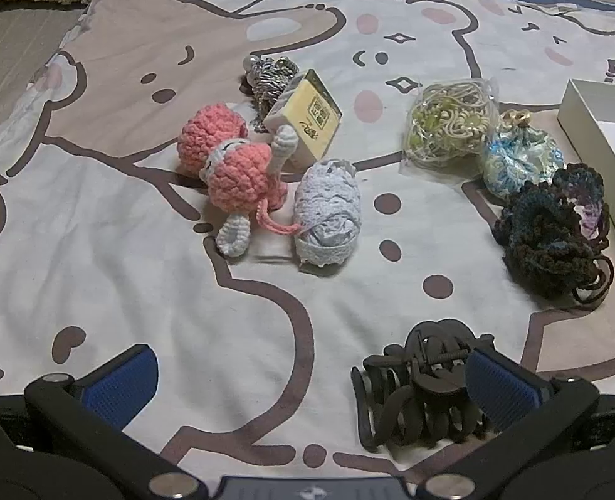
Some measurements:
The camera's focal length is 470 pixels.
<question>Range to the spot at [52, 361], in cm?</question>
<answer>about 26.1 cm</answer>
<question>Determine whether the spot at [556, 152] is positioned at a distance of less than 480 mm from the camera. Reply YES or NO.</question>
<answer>YES</answer>
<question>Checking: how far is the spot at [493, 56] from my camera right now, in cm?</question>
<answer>about 49.6 cm</answer>
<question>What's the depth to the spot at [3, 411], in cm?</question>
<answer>about 8.2 cm</answer>
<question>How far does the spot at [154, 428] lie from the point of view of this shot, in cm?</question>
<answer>about 24.3 cm</answer>
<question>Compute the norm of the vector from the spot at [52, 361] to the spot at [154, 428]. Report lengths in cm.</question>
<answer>about 8.3 cm</answer>
